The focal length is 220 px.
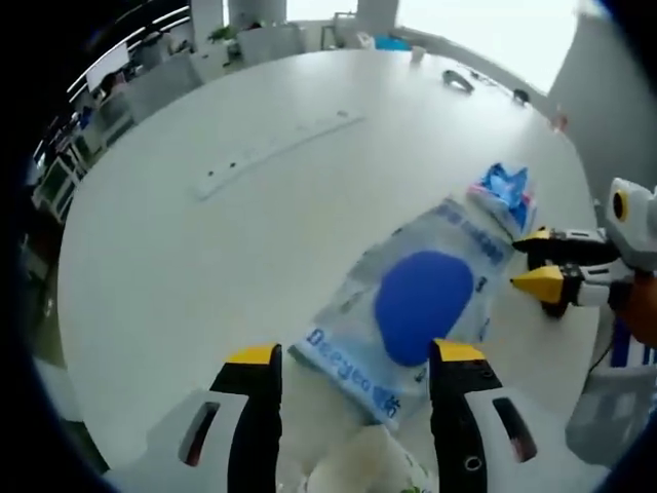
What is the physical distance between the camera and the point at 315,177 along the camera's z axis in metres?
0.241

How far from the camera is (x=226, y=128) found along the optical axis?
0.289m

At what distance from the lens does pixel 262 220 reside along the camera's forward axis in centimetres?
20.8

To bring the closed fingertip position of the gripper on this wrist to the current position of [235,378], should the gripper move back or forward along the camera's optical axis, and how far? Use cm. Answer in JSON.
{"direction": "back", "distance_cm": 5.4}

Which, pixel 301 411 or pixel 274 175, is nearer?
pixel 301 411

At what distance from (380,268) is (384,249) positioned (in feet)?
0.059

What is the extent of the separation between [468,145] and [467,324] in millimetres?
320

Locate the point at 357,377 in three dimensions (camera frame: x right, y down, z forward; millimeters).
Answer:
(6, 87, 134)

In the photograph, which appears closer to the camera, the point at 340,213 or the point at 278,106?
the point at 340,213

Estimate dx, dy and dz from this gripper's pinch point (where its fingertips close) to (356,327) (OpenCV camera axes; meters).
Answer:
(0.009, 0.005, 0.033)

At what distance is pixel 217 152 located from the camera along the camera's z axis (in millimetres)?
257

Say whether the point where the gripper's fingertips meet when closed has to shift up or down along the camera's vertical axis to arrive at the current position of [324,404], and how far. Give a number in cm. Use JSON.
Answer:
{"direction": "down", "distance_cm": 6.6}

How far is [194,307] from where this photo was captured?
160 millimetres

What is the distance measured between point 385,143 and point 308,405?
12.80 inches

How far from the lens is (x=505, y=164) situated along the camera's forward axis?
31.4 cm

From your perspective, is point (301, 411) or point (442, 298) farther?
point (442, 298)

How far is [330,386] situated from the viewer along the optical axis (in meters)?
0.145

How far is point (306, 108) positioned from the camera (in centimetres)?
32.5

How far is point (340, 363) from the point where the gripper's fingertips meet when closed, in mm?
27

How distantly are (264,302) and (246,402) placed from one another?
119mm

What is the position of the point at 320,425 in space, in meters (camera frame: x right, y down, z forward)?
(-0.022, 0.134, 0.129)

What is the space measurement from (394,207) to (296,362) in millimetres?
179

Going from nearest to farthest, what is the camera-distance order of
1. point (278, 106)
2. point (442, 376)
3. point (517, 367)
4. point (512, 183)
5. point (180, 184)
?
point (442, 376), point (517, 367), point (180, 184), point (512, 183), point (278, 106)

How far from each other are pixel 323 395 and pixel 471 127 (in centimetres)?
52.9

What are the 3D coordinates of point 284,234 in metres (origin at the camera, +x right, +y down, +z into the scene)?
(-0.061, -0.017, 0.202)

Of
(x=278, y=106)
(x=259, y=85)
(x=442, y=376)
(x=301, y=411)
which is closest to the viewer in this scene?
(x=442, y=376)

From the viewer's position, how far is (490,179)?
26.7 centimetres
